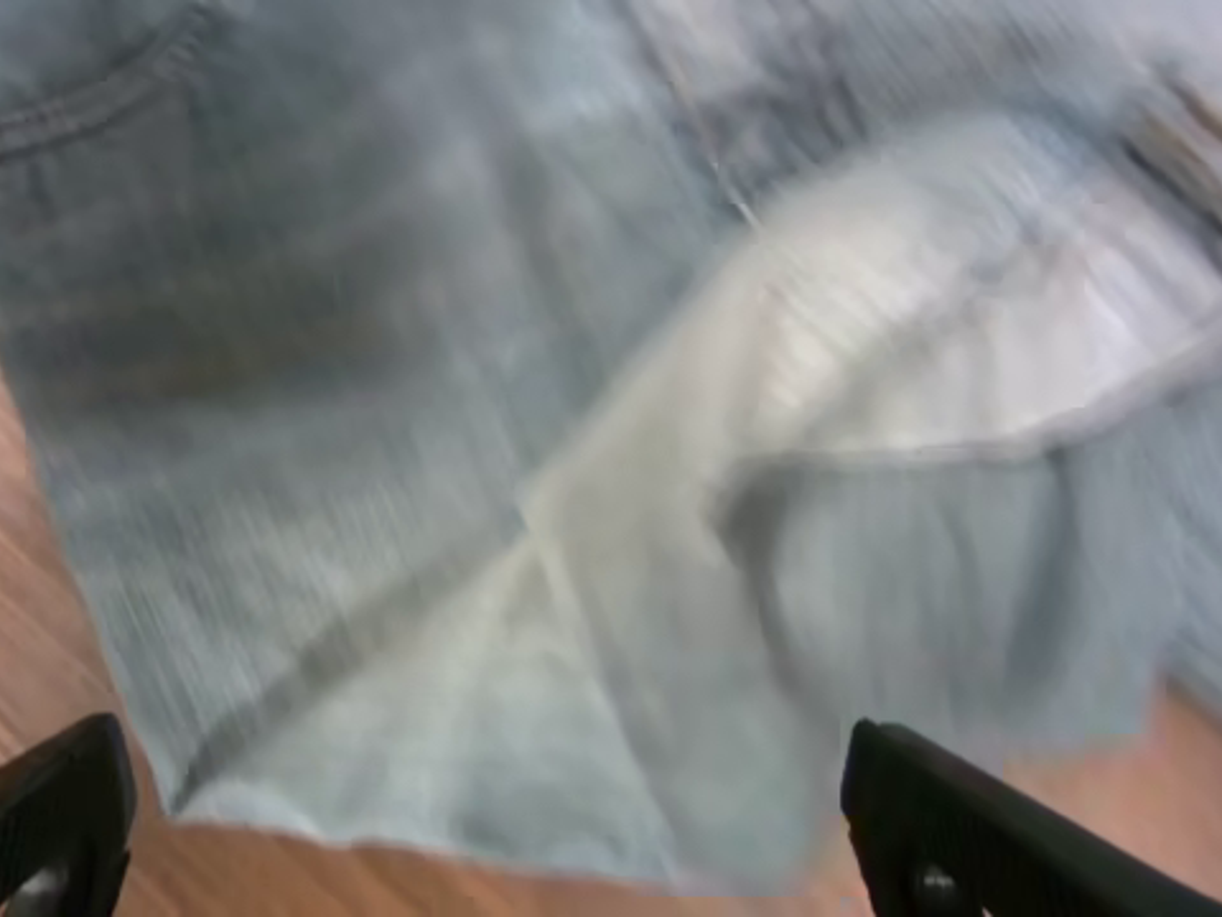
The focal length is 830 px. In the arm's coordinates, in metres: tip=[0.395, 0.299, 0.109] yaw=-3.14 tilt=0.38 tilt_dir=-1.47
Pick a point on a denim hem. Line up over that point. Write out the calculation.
Denim hem: at (464, 638)
Going straight down, the gripper lands at: (525, 572)
Offset right in the picture ~ -0.016 m
Offset up in the picture ~ -0.018 m
Picture right, in the arm's axes = (cos(yaw), sin(yaw)) = (cos(-3.14), sin(-3.14)) = (-1.000, -0.002)
Picture up, in the arm's axes = (-sin(yaw), cos(yaw)) = (0.002, -1.000)
Move = offset right * picture right + offset up * picture up = -0.016 * (-1.000, -0.002) + (-0.018) * (0.002, -1.000) = (0.016, 0.018) m
New position = tip + move = (0.395, 0.299) + (0.016, 0.018) = (0.411, 0.317) m
Distance to move = sqrt(0.016**2 + 0.018**2) = 0.024 m
Lined up before the move (within 0.02 m)? 0.024 >= 0.02, so no
